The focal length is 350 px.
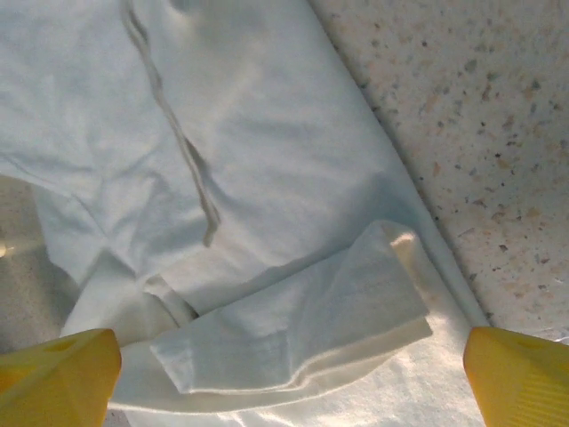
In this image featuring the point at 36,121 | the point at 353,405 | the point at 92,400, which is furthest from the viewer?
the point at 36,121

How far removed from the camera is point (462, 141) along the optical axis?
11.2cm

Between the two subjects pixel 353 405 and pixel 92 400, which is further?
pixel 353 405

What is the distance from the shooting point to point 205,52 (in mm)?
154

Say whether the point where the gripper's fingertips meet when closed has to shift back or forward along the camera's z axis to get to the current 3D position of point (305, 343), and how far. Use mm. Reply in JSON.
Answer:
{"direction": "forward", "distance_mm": 52}

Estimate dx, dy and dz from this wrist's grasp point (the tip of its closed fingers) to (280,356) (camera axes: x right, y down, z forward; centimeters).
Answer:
(-0.4, 2.9, 6.5)

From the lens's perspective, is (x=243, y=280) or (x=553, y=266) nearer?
(x=553, y=266)

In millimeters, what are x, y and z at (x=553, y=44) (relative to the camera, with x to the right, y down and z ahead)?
(72, -47, 93)

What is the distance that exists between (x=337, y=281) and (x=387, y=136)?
0.058m

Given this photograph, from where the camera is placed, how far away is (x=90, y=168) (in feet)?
0.753

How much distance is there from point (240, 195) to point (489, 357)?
0.390 ft

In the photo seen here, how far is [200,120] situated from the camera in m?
0.167

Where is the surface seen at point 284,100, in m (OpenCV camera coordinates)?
(0.000, -0.047, 0.140)

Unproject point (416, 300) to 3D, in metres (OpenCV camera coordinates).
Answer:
(0.046, 0.029, 0.123)

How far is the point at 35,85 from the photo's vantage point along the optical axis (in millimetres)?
233

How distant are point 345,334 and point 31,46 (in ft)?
0.850

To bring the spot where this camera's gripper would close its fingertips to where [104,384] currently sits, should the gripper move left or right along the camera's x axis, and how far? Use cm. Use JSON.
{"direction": "left", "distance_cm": 4.8}

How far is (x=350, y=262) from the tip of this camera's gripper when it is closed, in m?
0.052

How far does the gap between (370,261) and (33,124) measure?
255mm

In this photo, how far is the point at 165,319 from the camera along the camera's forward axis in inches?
8.65

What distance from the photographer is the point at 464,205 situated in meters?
0.117

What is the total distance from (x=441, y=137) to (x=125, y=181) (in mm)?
179

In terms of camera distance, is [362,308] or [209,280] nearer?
[362,308]

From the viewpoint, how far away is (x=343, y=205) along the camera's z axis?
0.461 feet

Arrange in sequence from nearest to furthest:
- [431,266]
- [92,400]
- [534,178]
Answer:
1. [92,400]
2. [534,178]
3. [431,266]

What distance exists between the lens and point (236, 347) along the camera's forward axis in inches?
6.70
